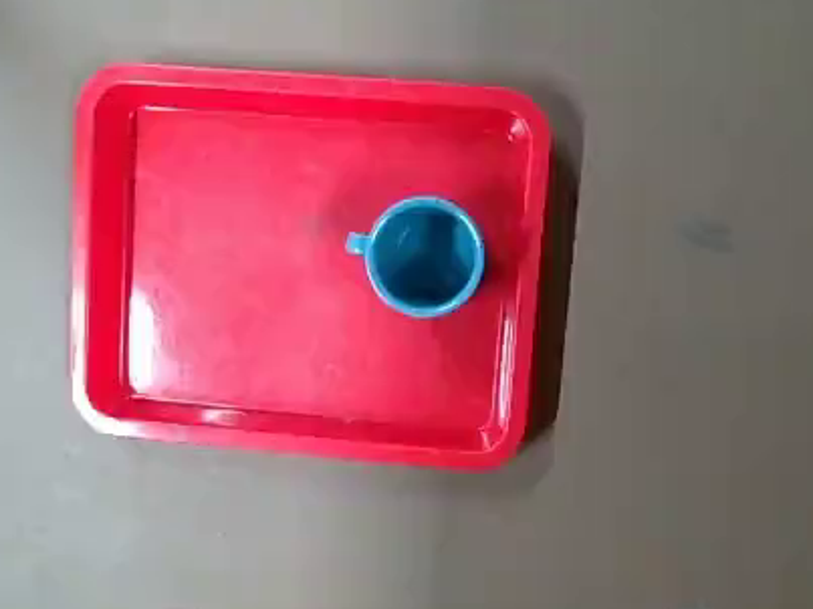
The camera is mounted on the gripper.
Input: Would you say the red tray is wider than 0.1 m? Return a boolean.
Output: true
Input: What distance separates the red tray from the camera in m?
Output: Looks like 0.584 m.
